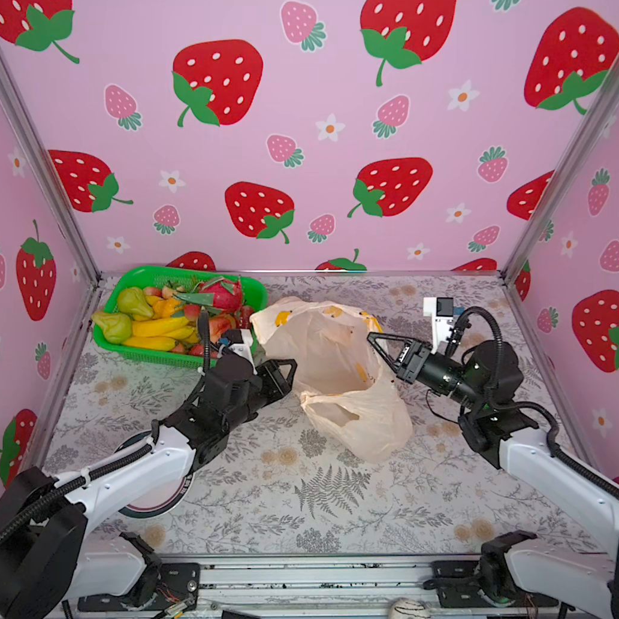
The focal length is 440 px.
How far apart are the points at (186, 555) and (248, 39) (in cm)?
96.4
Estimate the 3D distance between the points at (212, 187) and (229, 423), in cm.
63.3
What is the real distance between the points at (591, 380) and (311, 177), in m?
0.771
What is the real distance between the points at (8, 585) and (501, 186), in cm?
118.0
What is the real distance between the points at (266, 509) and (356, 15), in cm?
93.8
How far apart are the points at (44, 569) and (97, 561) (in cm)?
14.2
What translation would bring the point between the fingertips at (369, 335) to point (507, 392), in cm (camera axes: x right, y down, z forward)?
16.6, 7.5, -13.5
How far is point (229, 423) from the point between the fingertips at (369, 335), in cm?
27.8
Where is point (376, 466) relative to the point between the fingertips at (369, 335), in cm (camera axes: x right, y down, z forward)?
4.4, 27.4, 14.4
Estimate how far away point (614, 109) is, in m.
0.891
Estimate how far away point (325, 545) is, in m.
0.800
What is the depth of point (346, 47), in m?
0.837
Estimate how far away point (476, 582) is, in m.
0.753
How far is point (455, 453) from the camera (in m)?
0.908
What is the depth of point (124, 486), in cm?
50.4
